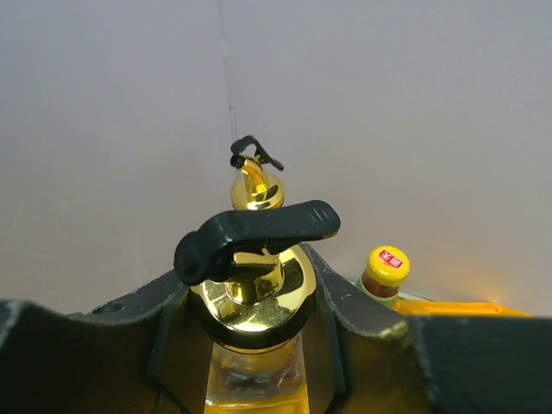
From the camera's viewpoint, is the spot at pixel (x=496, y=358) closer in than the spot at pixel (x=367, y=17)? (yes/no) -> yes
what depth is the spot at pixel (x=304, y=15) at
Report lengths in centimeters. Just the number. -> 25.0
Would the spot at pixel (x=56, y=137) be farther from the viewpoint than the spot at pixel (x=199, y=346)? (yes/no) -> yes
